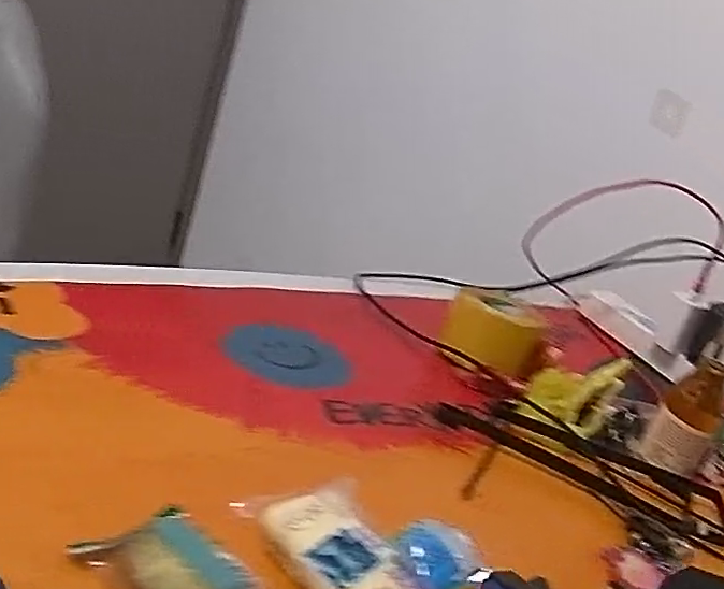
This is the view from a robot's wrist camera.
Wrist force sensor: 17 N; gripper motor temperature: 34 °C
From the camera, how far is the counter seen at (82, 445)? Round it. approx. 40 cm
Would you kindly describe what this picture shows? A slightly blurry view of a colourful painted table holding small packets, a yellow roll, a bottle and some black cables, with a pale wall and a dark door-like panel behind it.
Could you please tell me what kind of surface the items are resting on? They are on a tabletop painted in bright orange and red, with a blue smiley face on it.
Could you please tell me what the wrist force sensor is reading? The wrist force sensor is reading 17 N.
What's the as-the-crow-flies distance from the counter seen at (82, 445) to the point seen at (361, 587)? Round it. approx. 17 cm
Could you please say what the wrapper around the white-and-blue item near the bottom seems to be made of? It seems to be made of clear, shiny plastic.
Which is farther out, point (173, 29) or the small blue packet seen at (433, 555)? point (173, 29)
